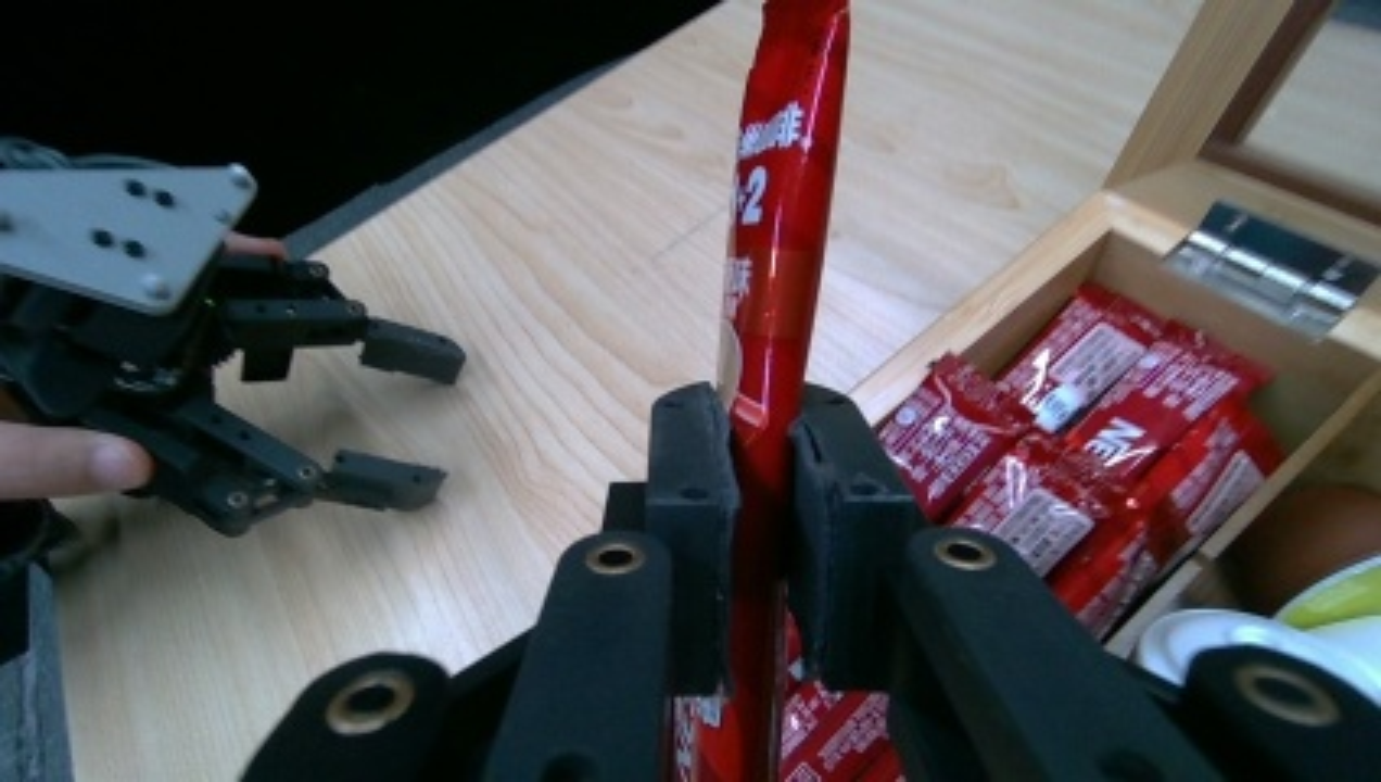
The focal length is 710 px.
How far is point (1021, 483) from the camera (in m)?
0.159
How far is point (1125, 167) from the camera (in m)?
0.198
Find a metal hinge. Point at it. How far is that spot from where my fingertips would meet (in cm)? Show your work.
Where the fingertips would meet: pixel (745, 432), depth ≈ 11.2 cm
Metal hinge: pixel (1271, 262), depth ≈ 17.5 cm
Ahead = object depth − fingertip depth = 17.5 − 11.2 = 6.3 cm
Right of the fingertips ≈ 13.7 cm
Down from the fingertips ≈ -3.9 cm
Total distance = √(ahead² + right² + down²) = √(6.3² + 13.7² + (-3.9)²) = 15.6 cm
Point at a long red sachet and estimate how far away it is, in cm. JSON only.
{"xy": [780, 246], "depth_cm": 8.7}
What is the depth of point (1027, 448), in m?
0.162
